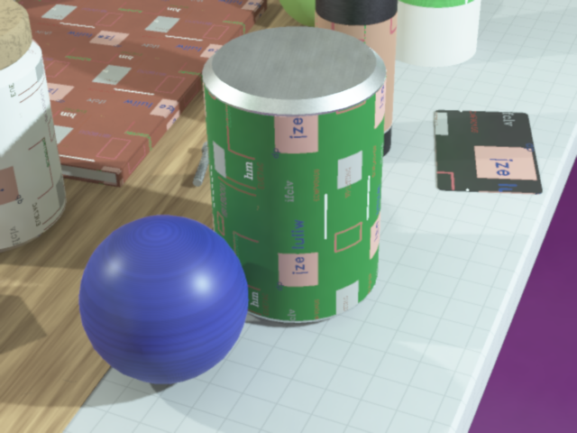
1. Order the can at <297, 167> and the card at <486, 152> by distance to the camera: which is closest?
the can
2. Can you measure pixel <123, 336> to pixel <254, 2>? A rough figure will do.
0.39 m
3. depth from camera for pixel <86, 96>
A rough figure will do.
0.60 m
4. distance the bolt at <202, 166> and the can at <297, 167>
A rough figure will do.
0.15 m
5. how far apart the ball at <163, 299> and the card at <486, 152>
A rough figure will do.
0.25 m
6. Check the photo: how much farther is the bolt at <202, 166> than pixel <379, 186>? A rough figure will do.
0.11 m
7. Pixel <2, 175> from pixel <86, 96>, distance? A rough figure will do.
0.15 m
